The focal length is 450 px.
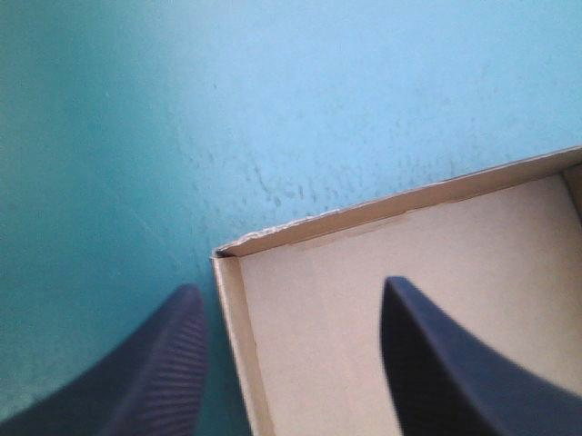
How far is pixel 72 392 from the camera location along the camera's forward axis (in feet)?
0.23

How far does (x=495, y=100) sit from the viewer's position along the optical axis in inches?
14.19

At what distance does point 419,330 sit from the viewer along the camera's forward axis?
89 millimetres

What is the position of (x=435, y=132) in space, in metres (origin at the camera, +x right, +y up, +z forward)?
(0.115, 0.050, 0.353)

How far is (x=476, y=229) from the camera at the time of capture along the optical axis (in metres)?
0.34

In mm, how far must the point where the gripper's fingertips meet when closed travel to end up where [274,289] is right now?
209

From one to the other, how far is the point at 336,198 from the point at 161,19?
19.2 centimetres

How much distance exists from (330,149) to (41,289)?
0.749ft

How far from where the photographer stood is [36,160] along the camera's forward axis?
0.33 m

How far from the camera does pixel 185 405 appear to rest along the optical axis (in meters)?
0.10

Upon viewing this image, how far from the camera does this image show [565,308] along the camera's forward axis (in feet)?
1.11

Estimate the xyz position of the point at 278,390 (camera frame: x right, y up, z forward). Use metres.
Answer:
(-0.006, -0.136, 0.315)

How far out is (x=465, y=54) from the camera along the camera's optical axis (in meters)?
0.36

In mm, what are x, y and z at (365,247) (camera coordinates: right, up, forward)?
(58, -39, 335)

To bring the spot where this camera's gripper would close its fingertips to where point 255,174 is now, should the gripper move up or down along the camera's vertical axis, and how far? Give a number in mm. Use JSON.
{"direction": "up", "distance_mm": 47}

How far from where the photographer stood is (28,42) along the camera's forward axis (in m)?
0.34

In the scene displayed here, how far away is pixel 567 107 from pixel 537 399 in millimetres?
368

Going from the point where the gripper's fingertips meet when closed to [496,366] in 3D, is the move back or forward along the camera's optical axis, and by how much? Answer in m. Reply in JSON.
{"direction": "back", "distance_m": 0.045}

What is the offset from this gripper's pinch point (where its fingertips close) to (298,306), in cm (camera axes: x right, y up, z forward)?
(0.7, -4.9, 20.5)

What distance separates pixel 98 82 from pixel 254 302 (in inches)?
7.87

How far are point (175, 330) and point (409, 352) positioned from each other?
4.9cm

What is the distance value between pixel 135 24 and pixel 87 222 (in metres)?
0.15
